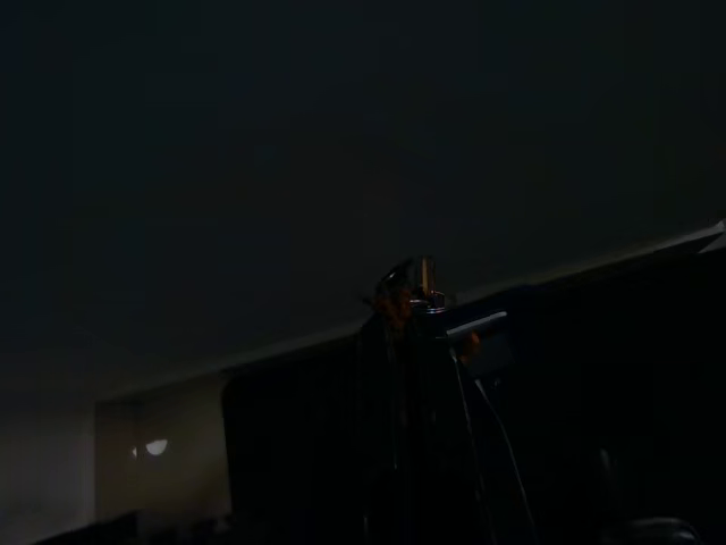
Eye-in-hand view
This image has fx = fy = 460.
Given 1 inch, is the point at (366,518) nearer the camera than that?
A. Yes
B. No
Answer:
B
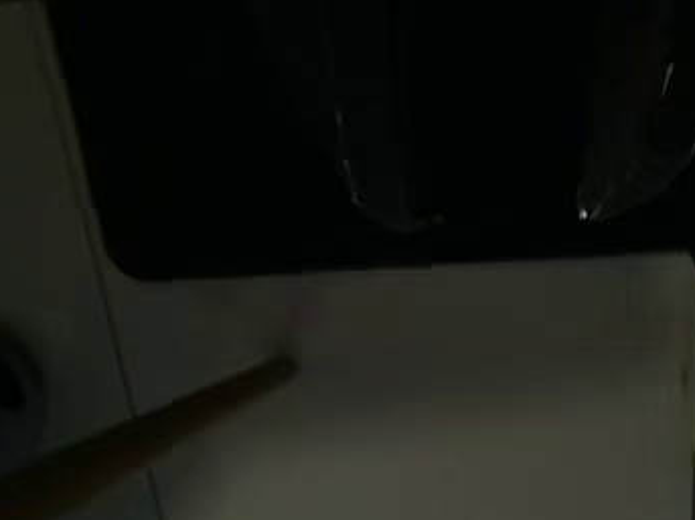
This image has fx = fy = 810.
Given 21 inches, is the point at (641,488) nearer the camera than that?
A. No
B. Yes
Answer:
A
